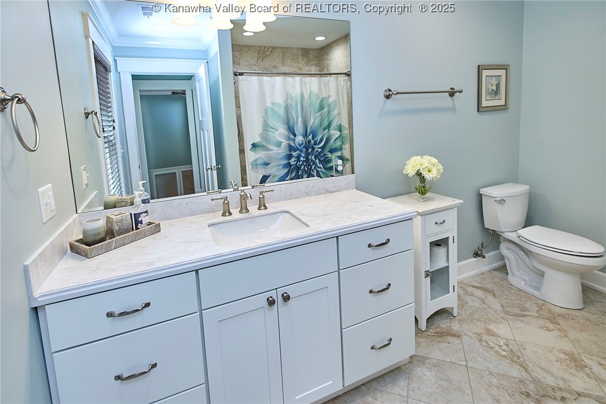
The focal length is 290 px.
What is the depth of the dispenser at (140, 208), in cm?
135.0
